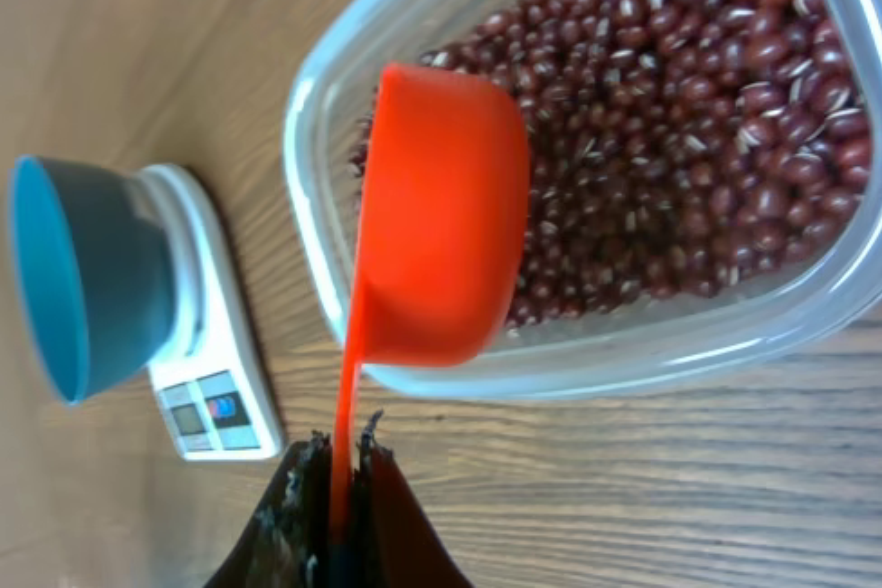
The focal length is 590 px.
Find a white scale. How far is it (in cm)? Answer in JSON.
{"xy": [210, 388], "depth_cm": 40.7}
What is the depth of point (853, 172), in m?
0.11
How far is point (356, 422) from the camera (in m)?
0.32
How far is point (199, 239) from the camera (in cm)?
37.9
